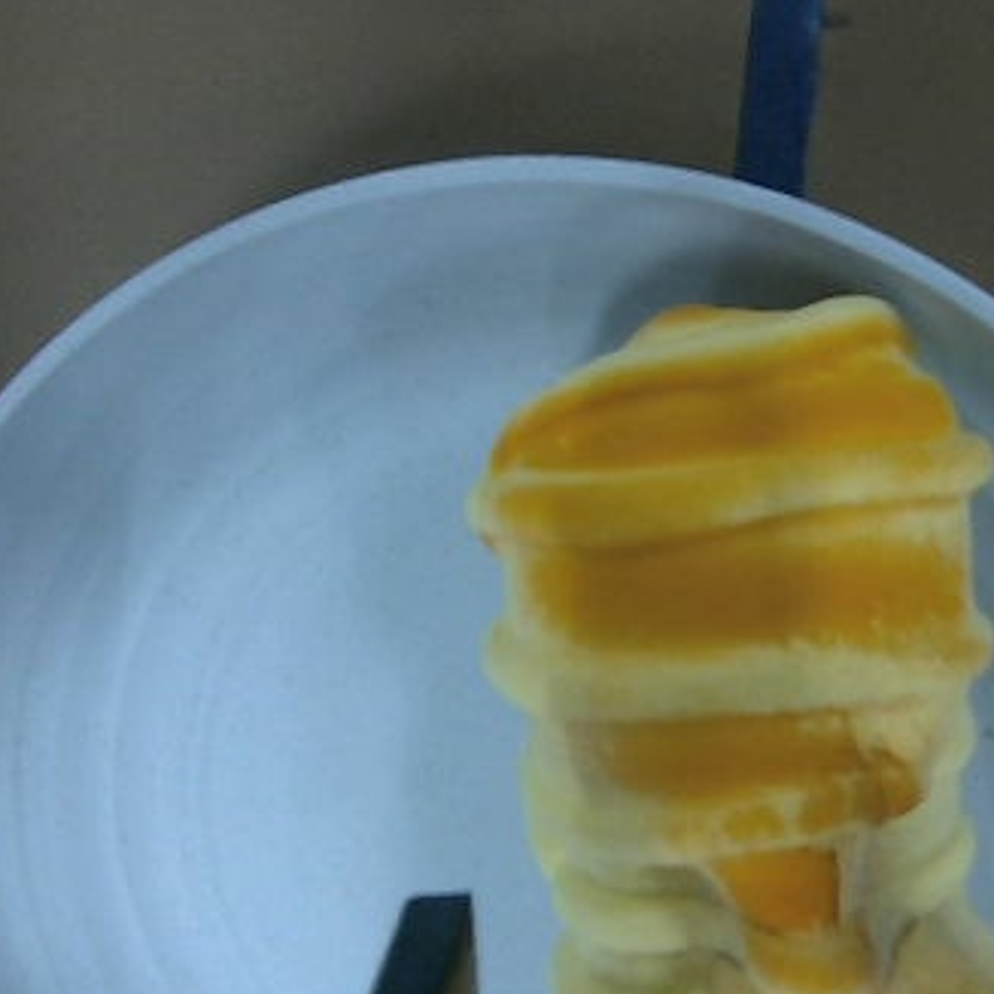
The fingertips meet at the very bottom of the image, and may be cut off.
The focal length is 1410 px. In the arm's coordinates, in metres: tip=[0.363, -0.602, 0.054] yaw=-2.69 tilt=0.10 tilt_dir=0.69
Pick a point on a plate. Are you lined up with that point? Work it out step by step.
Plate: at (183, 721)
Where the gripper would land: (753, 949)
Gap right in the image ≈ -0.089 m
Gap up in the image ≈ 0.011 m
Image right, in the arm's axes = (cos(yaw), sin(yaw)) = (cos(-2.69), sin(-2.69)) = (-0.900, -0.436)
Image up, in the arm's axes = (-sin(yaw), cos(yaw)) = (0.436, -0.900)
Move = gap right * image right + gap up * image up = -0.089 * (-0.900, -0.436) + 0.011 * (0.436, -0.900) = (0.085, 0.029) m
New position = tip + move = (0.363, -0.602) + (0.085, 0.029) = (0.448, -0.573) m
Length of the move = sqrt(0.085^2 + 0.029^2) = 0.090 m
Lined up (within 0.02 m)? 0.090 >= 0.02, so no
